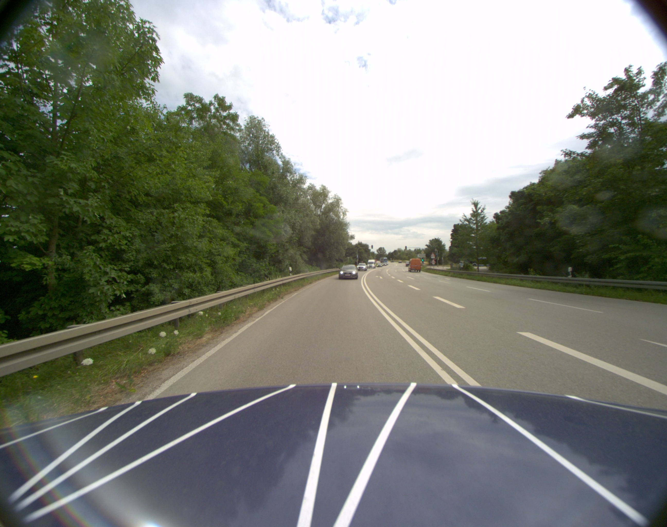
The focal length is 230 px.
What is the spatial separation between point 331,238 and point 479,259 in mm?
20214

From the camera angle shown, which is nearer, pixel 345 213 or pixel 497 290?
pixel 497 290

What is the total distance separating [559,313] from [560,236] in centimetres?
2003

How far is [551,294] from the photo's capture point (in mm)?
12828

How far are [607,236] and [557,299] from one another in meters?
5.14

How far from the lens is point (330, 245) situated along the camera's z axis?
38.9 meters

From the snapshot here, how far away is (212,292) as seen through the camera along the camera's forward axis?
9335 mm

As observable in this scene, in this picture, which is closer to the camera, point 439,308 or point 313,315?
point 313,315

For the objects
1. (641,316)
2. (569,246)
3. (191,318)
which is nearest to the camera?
(191,318)

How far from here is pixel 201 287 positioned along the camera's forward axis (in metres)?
8.35

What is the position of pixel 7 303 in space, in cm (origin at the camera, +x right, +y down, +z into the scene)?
(-720, 83, 515)

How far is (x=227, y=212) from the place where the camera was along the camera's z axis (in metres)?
11.5

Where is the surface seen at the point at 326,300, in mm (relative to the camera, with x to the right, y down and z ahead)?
(-379, 1563, 10697)

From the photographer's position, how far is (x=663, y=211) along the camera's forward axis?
1150cm

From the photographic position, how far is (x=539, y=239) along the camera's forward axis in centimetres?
2292

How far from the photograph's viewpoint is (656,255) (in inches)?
404

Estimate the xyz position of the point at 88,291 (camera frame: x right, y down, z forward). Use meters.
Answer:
(-4.68, 0.47, 4.45)

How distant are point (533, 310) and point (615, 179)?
7.63m

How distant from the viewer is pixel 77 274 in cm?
411

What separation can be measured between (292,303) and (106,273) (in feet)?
19.5

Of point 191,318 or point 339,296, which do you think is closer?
point 191,318

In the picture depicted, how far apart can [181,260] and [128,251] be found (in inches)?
49.6

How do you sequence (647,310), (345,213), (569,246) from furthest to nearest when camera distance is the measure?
(345,213) > (569,246) > (647,310)
